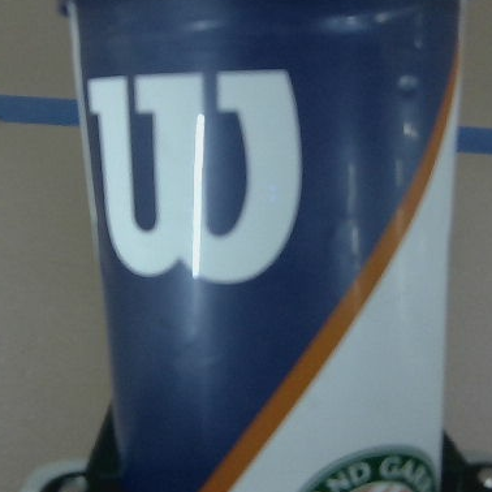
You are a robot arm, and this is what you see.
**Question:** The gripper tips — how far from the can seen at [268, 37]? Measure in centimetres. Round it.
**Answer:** About 11 cm from the can seen at [268, 37].

